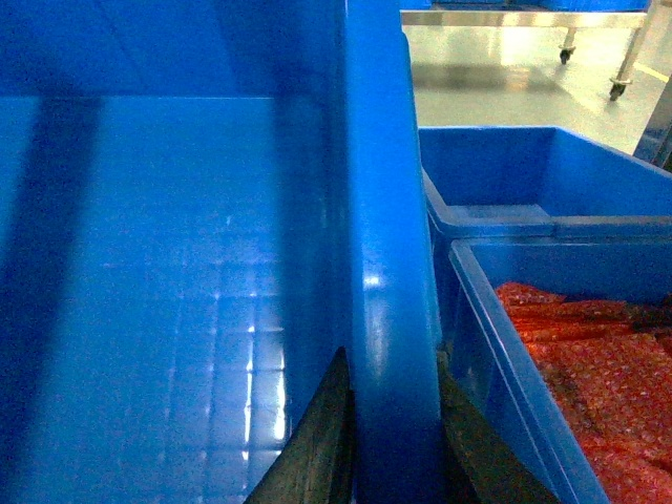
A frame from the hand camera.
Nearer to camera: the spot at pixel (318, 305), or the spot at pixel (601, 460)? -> spot at pixel (318, 305)
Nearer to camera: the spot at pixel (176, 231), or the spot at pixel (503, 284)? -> spot at pixel (176, 231)
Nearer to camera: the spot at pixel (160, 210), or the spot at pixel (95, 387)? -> spot at pixel (95, 387)
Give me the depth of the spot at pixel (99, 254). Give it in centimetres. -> 25.6
